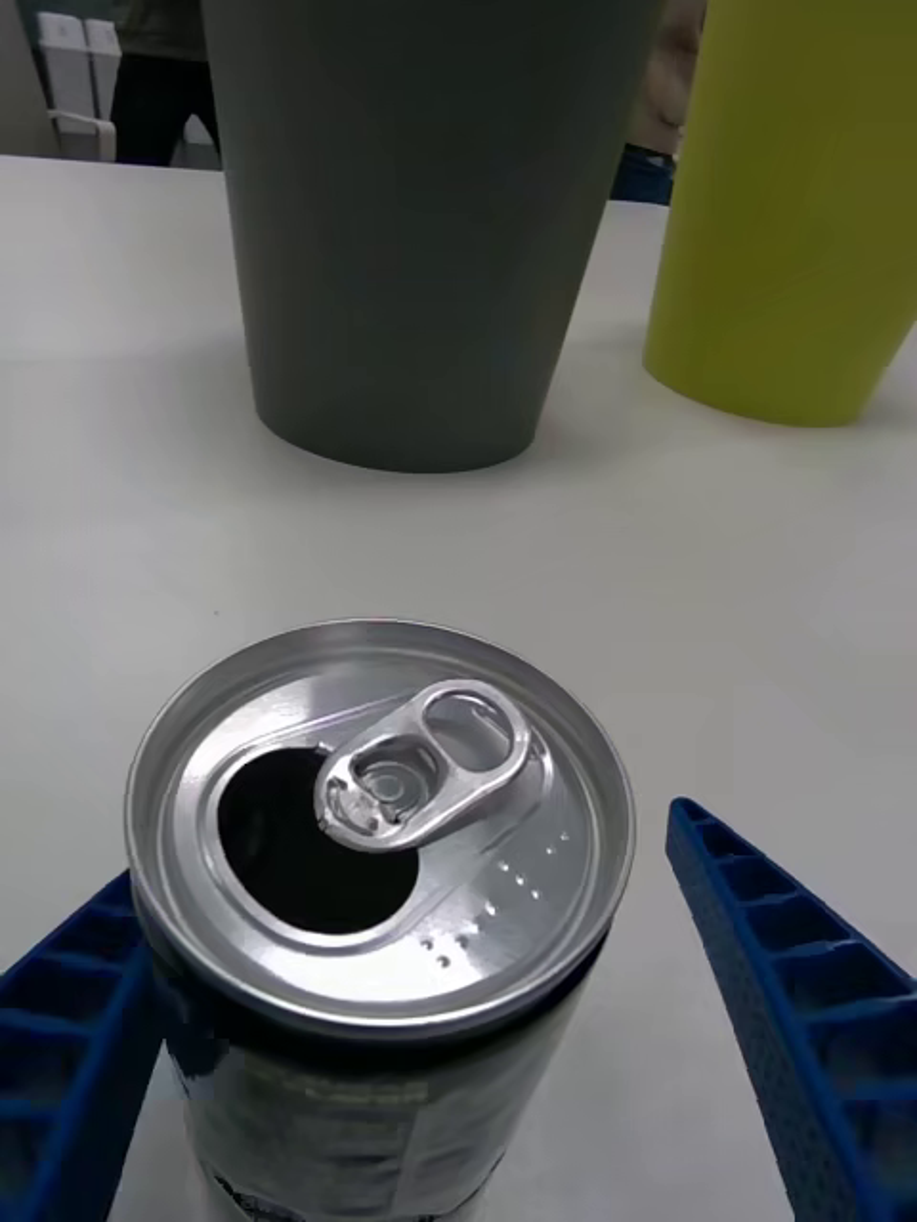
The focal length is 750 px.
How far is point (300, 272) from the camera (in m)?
0.310
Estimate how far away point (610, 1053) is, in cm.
16.4
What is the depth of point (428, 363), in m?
0.328
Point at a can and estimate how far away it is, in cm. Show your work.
Pixel: (363, 913)
Edge pixels: (142, 920), (610, 920)
Size in the image = 610 - 142 = 468 px
True size ~ 4.5 cm
Distance from the camera = focal length * true size / size in the image = 750 * 4.5 / 468 = 7.2 cm
